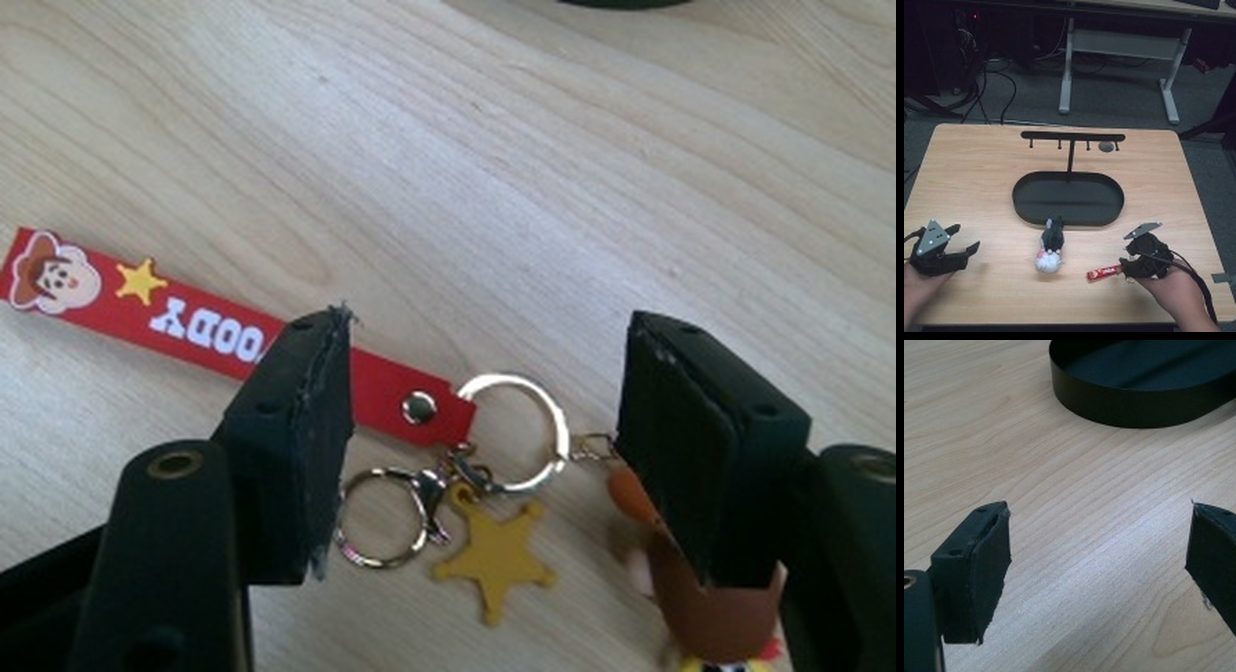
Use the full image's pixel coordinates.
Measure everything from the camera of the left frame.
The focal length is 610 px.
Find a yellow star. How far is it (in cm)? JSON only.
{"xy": [491, 558], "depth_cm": 14.5}
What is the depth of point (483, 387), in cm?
15.2
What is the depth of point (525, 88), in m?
0.16
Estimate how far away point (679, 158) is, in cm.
16.7
